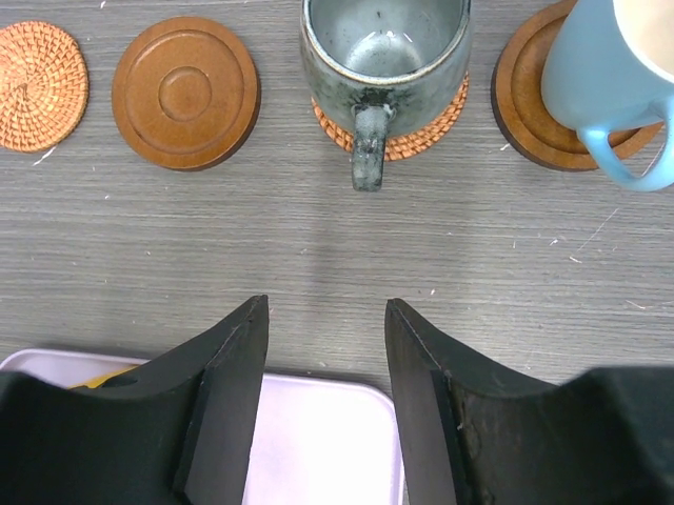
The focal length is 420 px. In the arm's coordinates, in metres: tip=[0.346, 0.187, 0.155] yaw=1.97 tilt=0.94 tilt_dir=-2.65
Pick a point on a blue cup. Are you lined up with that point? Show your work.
Blue cup: at (611, 74)
Going straight down, the gripper lands at: (353, 294)
Offset right in the image: about 0.123 m
Offset up in the image: about 0.102 m
Image right, in the arm's axes = (cos(yaw), sin(yaw)) = (cos(1.97), sin(1.97)) = (-0.389, 0.921)
Image up, in the arm's axes = (-sin(yaw), cos(yaw)) = (-0.921, -0.389)
Move = offset right * image right + offset up * image up = 0.123 * (-0.389, 0.921) + 0.102 * (-0.921, -0.389) = (-0.142, 0.074) m
Target = tip + move = (0.346, 0.187) + (-0.142, 0.074) = (0.204, 0.261) m
Distance to move = sqrt((-0.142)^2 + 0.074^2) = 0.160 m
Lined up (within 0.02 m)? 0.160 >= 0.02, so no
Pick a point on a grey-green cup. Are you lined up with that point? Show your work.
Grey-green cup: at (384, 54)
Going straight down, the gripper lands at: (353, 294)
Offset right in the image: about 0.023 m
Offset up in the image: about 0.160 m
Image right, in the arm's axes = (cos(yaw), sin(yaw)) = (cos(1.97), sin(1.97)) = (-0.389, 0.921)
Image up, in the arm's axes = (-sin(yaw), cos(yaw)) = (-0.921, -0.389)
Move = offset right * image right + offset up * image up = 0.023 * (-0.389, 0.921) + 0.160 * (-0.921, -0.389) = (-0.156, -0.041) m
Target = tip + move = (0.346, 0.187) + (-0.156, -0.041) = (0.190, 0.146) m
Distance to move = sqrt((-0.156)^2 + (-0.041)^2) = 0.161 m
Lined up (within 0.02 m)? 0.161 >= 0.02, so no
